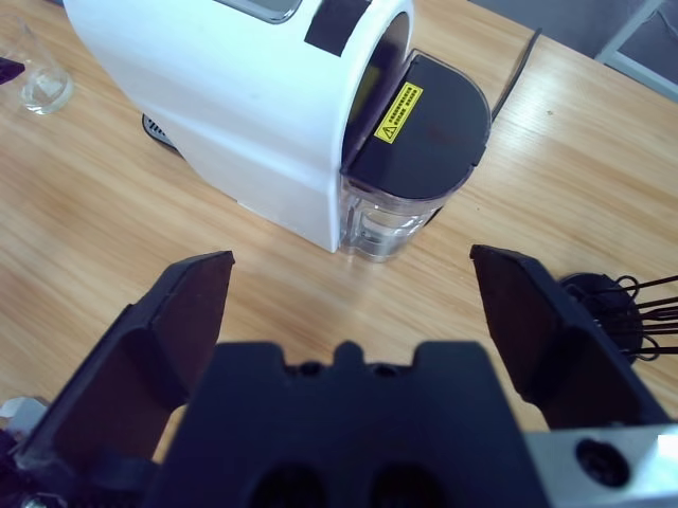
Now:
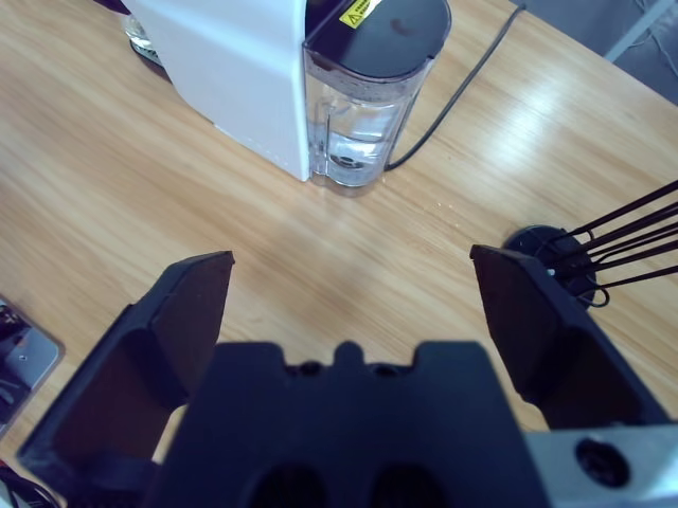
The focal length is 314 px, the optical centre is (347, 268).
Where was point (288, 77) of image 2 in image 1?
[324, 192]
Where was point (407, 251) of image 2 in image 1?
[445, 314]
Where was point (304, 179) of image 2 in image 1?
[333, 251]
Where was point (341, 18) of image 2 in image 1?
[376, 133]
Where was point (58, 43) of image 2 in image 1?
[70, 128]
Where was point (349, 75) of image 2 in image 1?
[390, 198]
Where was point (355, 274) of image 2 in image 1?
[395, 345]
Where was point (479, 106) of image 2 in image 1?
[504, 149]
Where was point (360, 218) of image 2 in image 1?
[394, 284]
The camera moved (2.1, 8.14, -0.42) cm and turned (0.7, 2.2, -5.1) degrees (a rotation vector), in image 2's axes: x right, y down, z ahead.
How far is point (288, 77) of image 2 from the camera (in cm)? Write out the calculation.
Same point in image 1: (324, 192)
Lens distortion: small
Corrected for the turn = (324, 192) rotated by (-0.7, -2.2, 5.1) degrees = (319, 194)
Parallax in y = 194 - 77 = 117 px
Pixels from centre = 194 - 268 = -74 px
Depth = (focal length * move down - pixels from centre * move ahead) / parallax = (314 * 8.14 - (-74) * (-0.42)) / 117 = (2555.96 - 31.08) / 117 = 2524.88 / 117 = 21.6 cm
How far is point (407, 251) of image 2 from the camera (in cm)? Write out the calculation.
Same point in image 1: (445, 314)
Lens distortion: small
Corrected for the turn = (445, 314) rotated by (-0.7, -2.2, 5.1) degrees = (428, 325)
Parallax in y = 325 - 251 = 74 px
Pixels from centre = 325 - 268 = 57 px
Depth = (focal length * move down - pixels from centre * move ahead) / parallax = (314 * 8.14 - 57 * (-0.42)) / 74 = (2555.96 - (-23.94)) / 74 = 2579.9 / 74 = 34.9 cm
